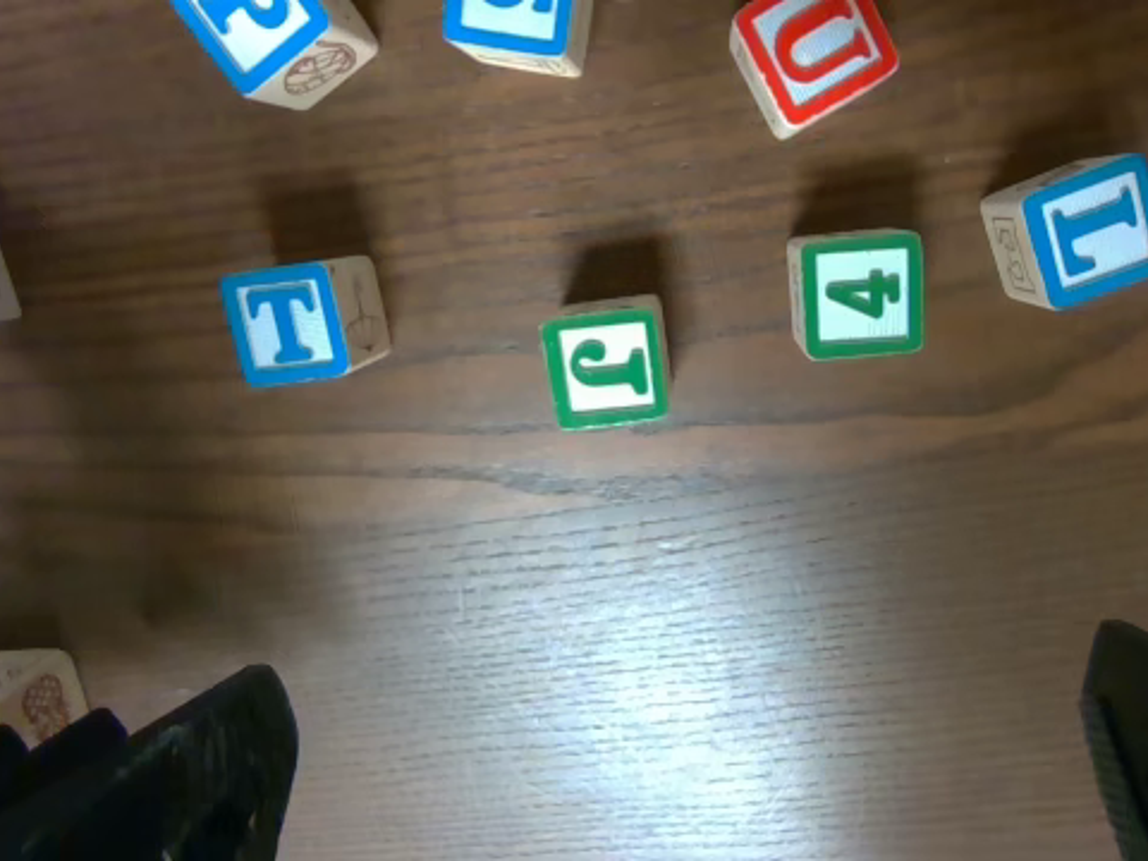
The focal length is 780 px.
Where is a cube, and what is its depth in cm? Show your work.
Pixel: (1072, 223)
Endpoints: (1057, 171), (1098, 296)
Apparent size = √((1098 - 1057)² + (296 - 171)²) = 132 px
Physical size ≈ 3.3 cm
Depth = focal length · physical size / apparent size = 780 · 3.3 / 132 = 19.5 cm
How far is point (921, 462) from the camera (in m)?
0.24
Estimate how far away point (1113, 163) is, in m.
0.18
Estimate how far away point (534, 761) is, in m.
0.27
